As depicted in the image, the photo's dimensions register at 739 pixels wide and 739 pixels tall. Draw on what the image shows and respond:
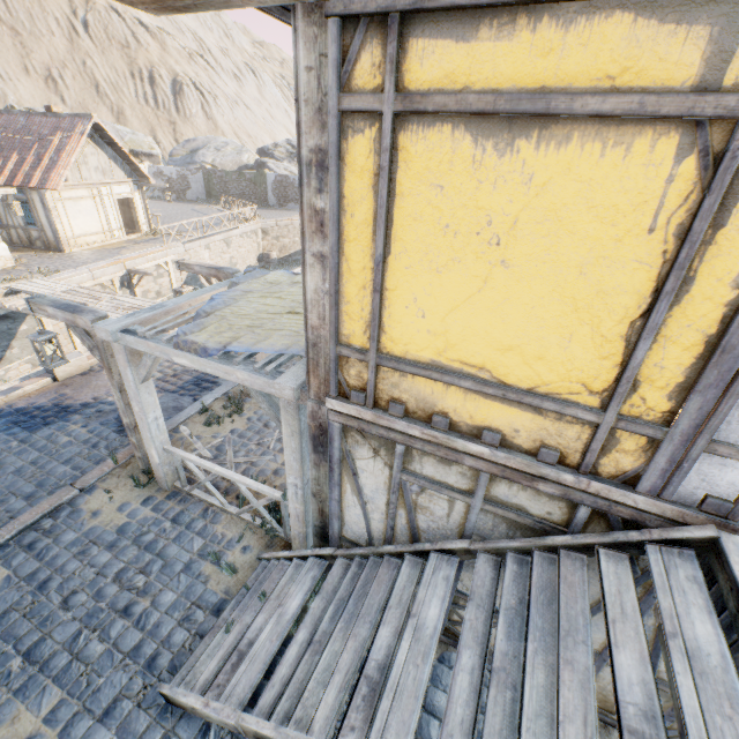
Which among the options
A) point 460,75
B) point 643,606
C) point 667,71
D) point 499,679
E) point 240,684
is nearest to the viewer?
point 667,71

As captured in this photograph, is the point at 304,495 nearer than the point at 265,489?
Yes

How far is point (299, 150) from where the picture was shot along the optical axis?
264 cm

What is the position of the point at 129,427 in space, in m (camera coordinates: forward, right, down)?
(6.04, -3.92, 0.95)

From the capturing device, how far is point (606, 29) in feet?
5.79

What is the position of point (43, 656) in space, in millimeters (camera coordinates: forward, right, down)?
(4207, -3714, 3267)

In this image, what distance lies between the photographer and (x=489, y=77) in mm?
2023

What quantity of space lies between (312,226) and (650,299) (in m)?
2.31

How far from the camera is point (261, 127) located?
228 ft

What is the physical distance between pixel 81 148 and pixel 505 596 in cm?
2527

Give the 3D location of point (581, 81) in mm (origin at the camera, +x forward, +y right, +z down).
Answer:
(1879, 1077, -1465)

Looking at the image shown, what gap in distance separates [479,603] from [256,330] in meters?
3.71

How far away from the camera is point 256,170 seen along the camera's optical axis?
3822 cm

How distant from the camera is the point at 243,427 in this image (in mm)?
7789

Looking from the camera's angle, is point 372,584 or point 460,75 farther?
point 372,584

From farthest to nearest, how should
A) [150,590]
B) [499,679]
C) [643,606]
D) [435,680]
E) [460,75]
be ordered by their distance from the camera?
[150,590] → [435,680] → [643,606] → [499,679] → [460,75]

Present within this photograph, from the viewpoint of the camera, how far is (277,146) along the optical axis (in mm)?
43312

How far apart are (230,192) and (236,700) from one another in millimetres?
41587

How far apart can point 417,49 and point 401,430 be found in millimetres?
2666

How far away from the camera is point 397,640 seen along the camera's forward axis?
3100 millimetres

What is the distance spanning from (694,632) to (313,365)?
3158 millimetres

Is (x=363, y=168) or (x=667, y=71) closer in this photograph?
(x=667, y=71)

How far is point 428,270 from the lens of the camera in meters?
2.64
